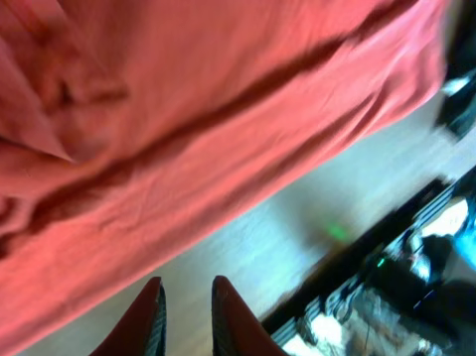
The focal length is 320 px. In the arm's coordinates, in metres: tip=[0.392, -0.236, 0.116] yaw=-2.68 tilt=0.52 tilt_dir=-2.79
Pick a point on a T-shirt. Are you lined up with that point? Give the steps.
T-shirt: pixel (72, 149)
Where the gripper would land: (85, 145)
Gap right in the image: about -0.008 m
Gap up in the image: about 0.000 m
Image right, in the arm's axes = (cos(yaw), sin(yaw)) = (cos(-2.68), sin(-2.68)) = (-0.895, -0.445)
Image up, in the arm's axes = (-sin(yaw), cos(yaw)) = (0.445, -0.895)
Move = gap right * image right + gap up * image up = -0.008 * (-0.895, -0.445) + 0.000 * (0.445, -0.895) = (0.007, 0.004) m
New position = tip + move = (0.392, -0.236) + (0.007, 0.004) = (0.399, -0.232) m
Length of the move = sqrt(0.007^2 + 0.004^2) = 0.008 m
Lined up (within 0.02 m)? 0.008 < 0.02, so yes
